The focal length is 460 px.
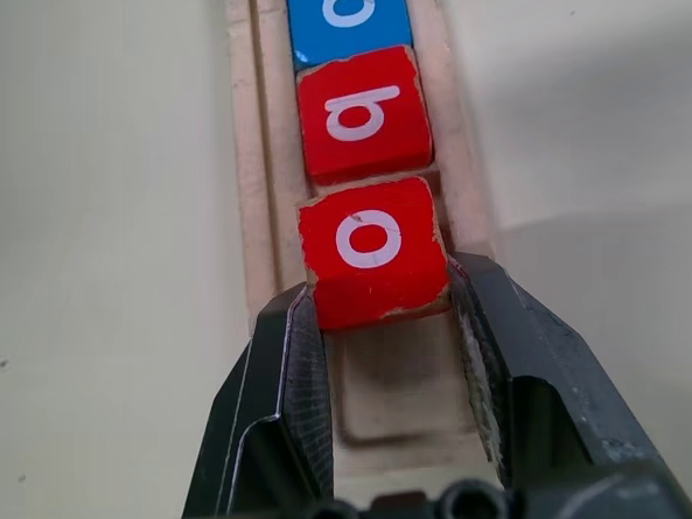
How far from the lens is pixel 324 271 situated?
0.322 feet

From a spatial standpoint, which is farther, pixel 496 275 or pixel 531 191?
pixel 531 191

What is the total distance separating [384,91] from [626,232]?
70mm

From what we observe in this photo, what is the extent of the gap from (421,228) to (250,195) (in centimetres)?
5.0

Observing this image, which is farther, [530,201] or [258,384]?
[530,201]

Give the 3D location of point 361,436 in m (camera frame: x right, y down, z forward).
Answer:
(0.003, 0.040, 0.104)

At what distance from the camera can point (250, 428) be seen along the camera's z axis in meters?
0.06

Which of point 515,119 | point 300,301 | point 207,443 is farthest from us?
point 515,119

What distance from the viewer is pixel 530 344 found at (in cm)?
6.6

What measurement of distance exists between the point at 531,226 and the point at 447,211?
0.073 ft

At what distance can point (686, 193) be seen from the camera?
4.58 inches

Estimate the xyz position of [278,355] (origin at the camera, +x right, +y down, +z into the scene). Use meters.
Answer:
(-0.011, 0.015, 0.072)

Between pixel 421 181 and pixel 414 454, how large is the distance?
0.196 ft

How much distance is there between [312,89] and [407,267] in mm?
54

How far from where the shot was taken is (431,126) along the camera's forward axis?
118 millimetres

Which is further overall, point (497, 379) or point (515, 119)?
point (515, 119)

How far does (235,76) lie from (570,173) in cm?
9.5

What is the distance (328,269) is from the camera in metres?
0.10

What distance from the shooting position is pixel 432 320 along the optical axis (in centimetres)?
11.0

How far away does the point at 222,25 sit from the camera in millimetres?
138

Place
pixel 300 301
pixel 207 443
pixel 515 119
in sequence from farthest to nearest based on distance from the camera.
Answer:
1. pixel 515 119
2. pixel 300 301
3. pixel 207 443

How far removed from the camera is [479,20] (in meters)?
0.13

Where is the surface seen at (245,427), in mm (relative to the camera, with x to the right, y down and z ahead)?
(-14, 23, 63)
